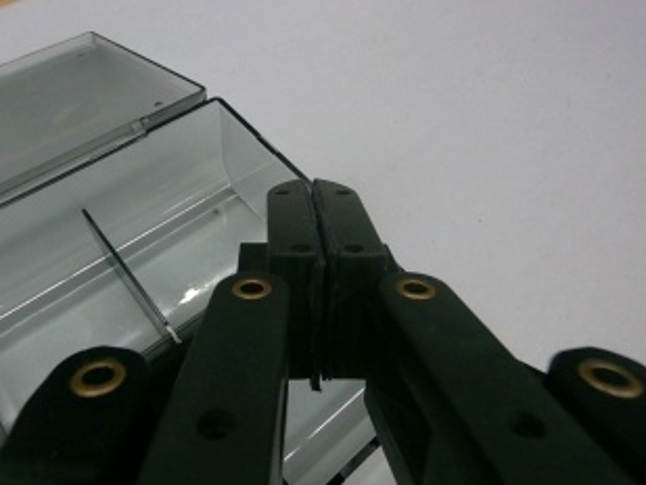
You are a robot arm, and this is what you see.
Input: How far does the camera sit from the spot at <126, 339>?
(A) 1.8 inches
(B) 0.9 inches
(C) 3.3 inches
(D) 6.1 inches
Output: (D) 6.1 inches
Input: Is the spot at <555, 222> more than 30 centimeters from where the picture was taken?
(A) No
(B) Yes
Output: (A) No
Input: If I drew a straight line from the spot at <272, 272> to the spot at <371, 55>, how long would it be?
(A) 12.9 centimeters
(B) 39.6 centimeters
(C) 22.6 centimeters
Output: (C) 22.6 centimeters
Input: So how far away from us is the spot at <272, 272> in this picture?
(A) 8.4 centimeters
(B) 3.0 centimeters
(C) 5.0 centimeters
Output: (A) 8.4 centimeters
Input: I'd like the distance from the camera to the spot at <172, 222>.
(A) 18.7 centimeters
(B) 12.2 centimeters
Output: (A) 18.7 centimeters
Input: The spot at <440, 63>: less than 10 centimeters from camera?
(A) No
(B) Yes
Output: (A) No
